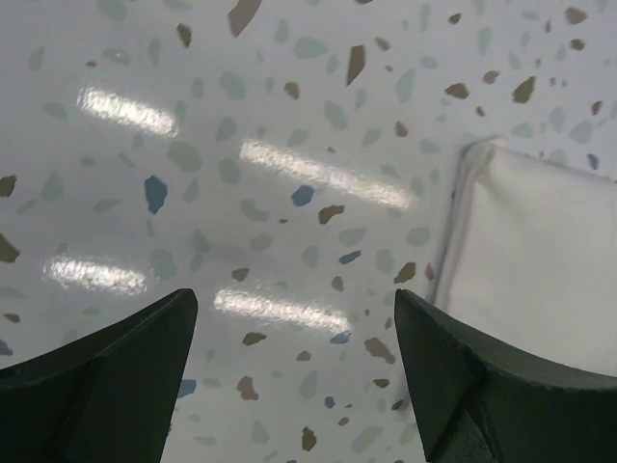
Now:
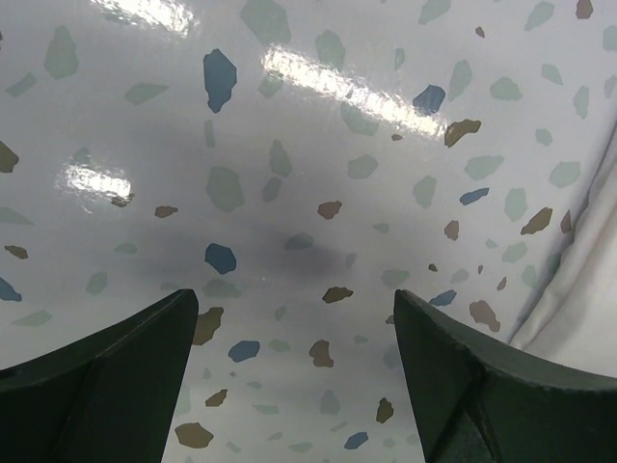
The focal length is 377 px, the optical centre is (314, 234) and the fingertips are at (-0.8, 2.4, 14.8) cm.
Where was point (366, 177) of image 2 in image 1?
[265, 250]
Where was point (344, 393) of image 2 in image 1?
[270, 423]
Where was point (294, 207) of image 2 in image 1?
[214, 274]
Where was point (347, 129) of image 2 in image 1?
[247, 218]
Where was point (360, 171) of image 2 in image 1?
[259, 245]
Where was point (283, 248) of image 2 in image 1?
[209, 304]
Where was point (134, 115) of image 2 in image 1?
[99, 219]
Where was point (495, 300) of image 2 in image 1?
[385, 337]
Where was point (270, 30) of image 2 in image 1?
[188, 162]
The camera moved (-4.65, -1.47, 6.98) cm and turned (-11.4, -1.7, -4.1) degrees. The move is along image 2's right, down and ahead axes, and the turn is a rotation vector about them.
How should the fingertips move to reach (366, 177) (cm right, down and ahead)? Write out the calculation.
In image 1: (265, 250)
Lens distortion: small
Corrected for the turn = (265, 250) rotated by (11.4, 1.7, 4.1) degrees = (278, 171)
Disparity in x = 278 − 366 = -88 px
Pixels from centre = 278 − 314 = -36 px
Depth = (focal length × move right − pixels from centre × move ahead) ÷ disparity = (377 × (-4.65) − (-36) × 6.98) ÷ (-88) = (-1753.05 − (-251.28)) ÷ (-88) = -1501.77 ÷ (-88) = 17.1 cm
Right of the camera = (x − centre x) × depth ÷ focal length = (366 − 314) × 17.1 ÷ 377 = 2.4 cm
Down from the camera = (y − centre y) × depth ÷ focal length = (177 − 234) × 17.1 ÷ 377 = -2.6 cm
From the fingertips = (right, down, depth) − fingertips = (2.4, -2.6, 17.1) − (-0.8, 2.4, 14.8) = (3.2, -5.0, 2.3) cm
Between the fingers? no
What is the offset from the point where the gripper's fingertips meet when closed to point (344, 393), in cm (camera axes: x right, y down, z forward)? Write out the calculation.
In image 1: (270, 423)
Lens distortion: small
Corrected for the turn = (270, 423) rotated by (11.4, 1.7, 4.1) degrees = (274, 333)
Disparity in x = 274 − 344 = -70 px
Pixels from centre = 274 − 314 = -40 px
Depth = (focal length × move right − pixels from centre × move ahead) ÷ disparity = (377 × (-4.65) − (-40) × 6.98) ÷ (-70) = (-1753.05 − (-279.2)) ÷ (-70) = -1473.85 ÷ (-70) = 21.1 cm
Right of the camera = (x − centre x) × depth ÷ focal length = (344 − 314) × 21.1 ÷ 377 = 1.7 cm
Down from the camera = (y − centre y) × depth ÷ focal length = (393 − 234) × 21.1 ÷ 377 = 8.9 cm
From the fingertips = (right, down, depth) − fingertips = (1.7, 8.9, 21.1) − (-0.8, 2.4, 14.8) = (2.5, 6.5, 6.3) cm
Between the fingers? no
